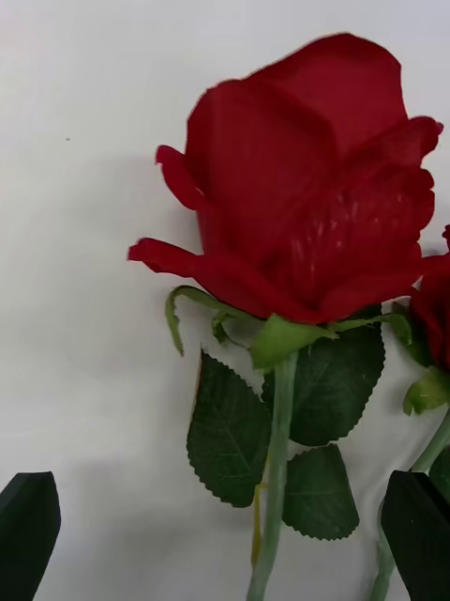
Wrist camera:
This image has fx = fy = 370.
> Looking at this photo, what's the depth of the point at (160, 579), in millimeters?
142 millimeters.
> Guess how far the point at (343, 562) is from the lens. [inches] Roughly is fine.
6 inches.
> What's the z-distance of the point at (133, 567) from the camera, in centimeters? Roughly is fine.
14 centimeters.
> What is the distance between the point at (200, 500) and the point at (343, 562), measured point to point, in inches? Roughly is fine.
3 inches.
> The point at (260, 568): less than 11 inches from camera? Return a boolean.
True
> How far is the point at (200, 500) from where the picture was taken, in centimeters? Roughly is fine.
14 centimeters.
